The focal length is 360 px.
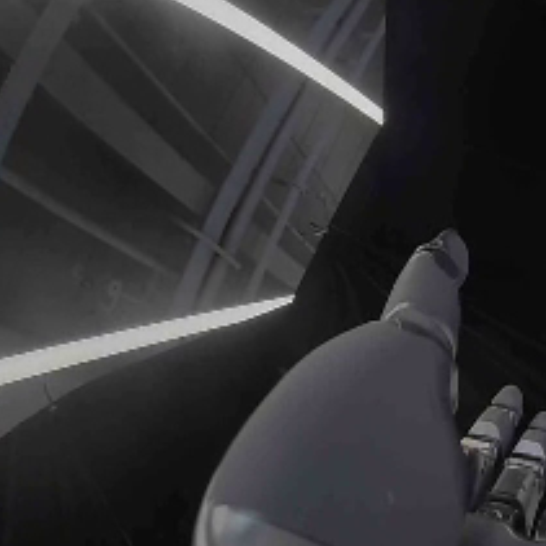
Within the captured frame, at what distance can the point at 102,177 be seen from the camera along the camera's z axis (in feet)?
7.303

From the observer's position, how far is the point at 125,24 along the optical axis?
6.706 feet

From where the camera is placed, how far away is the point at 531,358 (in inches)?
36.53

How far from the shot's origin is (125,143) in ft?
7.175

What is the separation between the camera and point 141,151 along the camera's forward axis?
2.247 m

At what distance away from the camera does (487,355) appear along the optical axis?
1.018 m

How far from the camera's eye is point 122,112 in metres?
2.131

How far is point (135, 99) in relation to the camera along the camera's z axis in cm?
220.8
